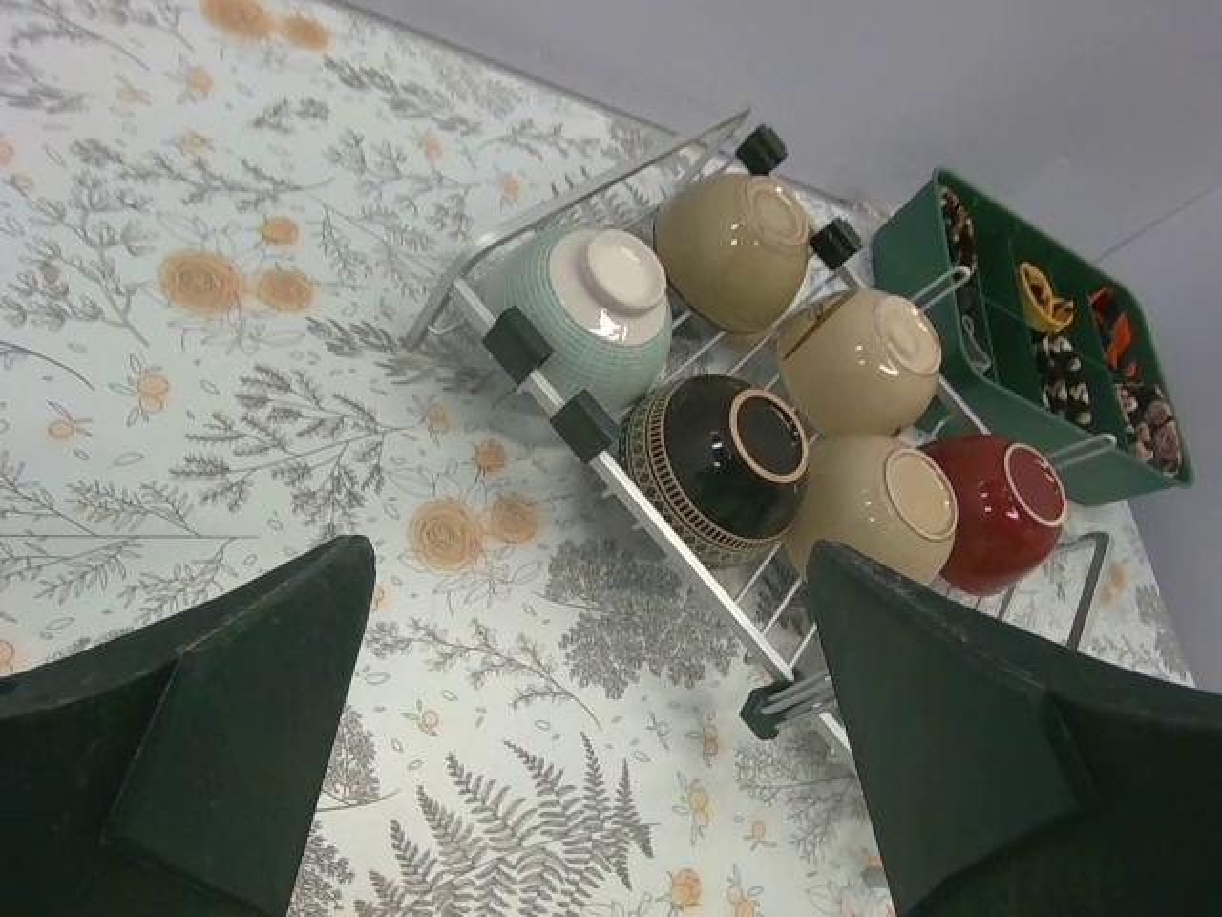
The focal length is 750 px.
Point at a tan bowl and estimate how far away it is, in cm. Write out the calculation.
Position in the image: (860, 354)
Edge pixels: (779, 362), (940, 362)
Span in the image = 940 - 779 = 161 px
Actual span ≈ 10.6 cm
Depth = focal length × actual span / span in the image = 750 × 10.6 / 161 = 49.4 cm
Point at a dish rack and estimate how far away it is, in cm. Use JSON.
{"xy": [799, 698], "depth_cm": 36.7}
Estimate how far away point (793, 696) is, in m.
0.370
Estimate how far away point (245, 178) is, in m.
0.420
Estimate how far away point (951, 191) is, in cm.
67.4
